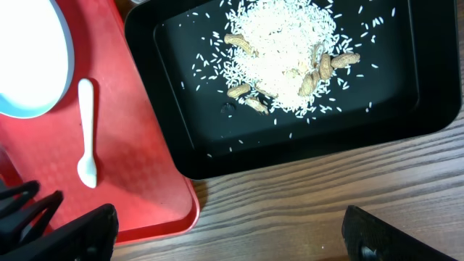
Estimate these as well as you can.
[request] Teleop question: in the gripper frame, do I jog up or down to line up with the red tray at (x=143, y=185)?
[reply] Down.
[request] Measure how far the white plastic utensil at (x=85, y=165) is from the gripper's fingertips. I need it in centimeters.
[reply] 30.6 cm.
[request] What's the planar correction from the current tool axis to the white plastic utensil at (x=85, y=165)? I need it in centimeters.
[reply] 20.2 cm left, 11.0 cm down.
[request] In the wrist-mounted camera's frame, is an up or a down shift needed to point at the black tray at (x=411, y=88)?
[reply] Up.
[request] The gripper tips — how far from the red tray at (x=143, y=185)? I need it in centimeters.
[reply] 26.1 cm.
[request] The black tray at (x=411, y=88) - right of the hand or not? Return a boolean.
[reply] True
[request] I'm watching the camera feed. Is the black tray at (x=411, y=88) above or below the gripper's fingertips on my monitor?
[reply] Above.
